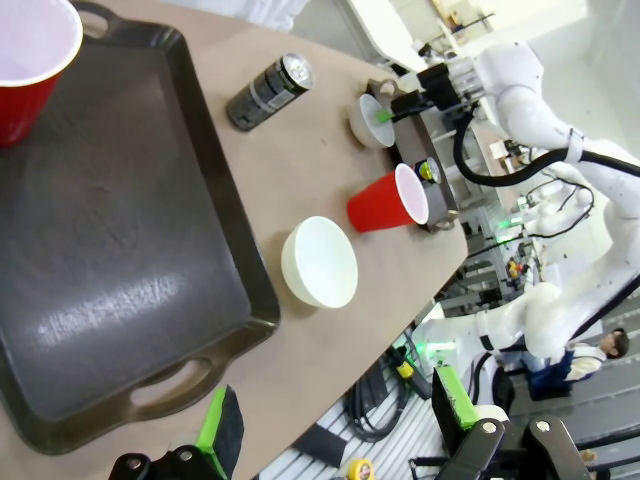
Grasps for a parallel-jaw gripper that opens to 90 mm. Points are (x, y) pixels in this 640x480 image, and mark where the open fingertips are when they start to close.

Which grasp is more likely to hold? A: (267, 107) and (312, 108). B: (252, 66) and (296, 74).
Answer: B

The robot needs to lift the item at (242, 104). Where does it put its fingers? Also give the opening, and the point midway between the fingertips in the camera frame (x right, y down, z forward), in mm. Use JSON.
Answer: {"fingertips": [[264, 59], [299, 106]], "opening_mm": 72, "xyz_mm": [-44, -192, 398]}

